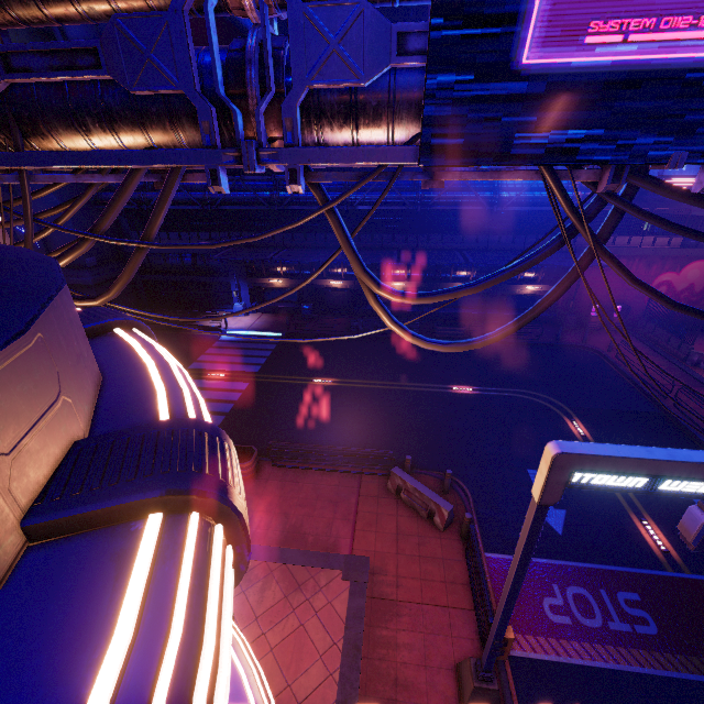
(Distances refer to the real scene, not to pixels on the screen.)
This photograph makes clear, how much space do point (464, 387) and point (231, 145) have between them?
1763 cm

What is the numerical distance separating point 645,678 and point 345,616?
287 inches

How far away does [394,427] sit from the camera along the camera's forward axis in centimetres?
1686

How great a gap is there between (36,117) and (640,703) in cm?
1622

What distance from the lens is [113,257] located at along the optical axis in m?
28.8

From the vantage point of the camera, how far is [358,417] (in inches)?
691

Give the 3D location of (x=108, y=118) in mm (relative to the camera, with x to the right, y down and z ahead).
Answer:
(-3450, -3310, 4984)

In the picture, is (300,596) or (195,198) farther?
(195,198)

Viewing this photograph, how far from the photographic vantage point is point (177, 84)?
428 cm

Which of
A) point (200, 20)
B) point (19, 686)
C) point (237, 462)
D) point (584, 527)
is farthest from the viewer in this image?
point (200, 20)

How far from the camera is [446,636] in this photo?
905 centimetres

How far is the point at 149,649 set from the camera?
1027mm

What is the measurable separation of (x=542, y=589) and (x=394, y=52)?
13085 millimetres

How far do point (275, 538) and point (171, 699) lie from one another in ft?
39.1

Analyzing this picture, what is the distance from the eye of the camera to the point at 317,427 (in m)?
16.9

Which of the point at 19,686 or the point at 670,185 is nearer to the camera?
the point at 19,686

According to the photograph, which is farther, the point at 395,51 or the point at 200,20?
the point at 200,20

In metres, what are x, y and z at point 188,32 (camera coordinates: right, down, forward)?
(-1.89, -3.71, 4.08)

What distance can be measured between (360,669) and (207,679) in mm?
9937

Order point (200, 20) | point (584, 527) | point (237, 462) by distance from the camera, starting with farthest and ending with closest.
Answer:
point (200, 20), point (584, 527), point (237, 462)

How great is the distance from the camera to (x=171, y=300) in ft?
103

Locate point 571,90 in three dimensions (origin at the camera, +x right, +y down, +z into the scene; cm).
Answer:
(227, -270, 364)

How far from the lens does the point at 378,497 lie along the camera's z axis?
1296cm
